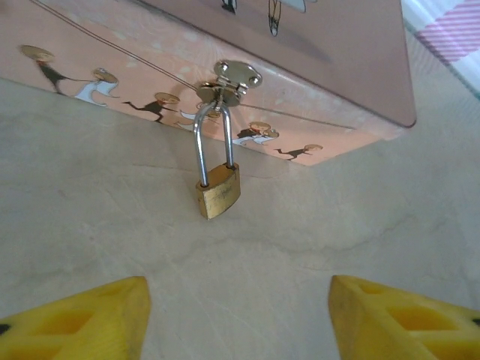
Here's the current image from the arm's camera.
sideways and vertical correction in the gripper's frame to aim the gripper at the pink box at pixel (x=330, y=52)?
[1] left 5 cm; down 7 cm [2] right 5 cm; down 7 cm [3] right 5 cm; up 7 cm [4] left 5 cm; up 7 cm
3
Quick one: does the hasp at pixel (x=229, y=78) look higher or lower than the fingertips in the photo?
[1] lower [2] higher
2
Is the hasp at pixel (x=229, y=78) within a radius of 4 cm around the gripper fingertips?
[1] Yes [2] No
2
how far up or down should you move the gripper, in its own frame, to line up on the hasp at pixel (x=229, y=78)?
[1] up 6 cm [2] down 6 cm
1
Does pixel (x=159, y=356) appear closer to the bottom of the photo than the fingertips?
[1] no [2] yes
2
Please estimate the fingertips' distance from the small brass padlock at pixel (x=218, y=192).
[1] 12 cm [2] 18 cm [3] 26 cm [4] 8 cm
4
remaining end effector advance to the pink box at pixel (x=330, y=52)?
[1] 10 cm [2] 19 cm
1
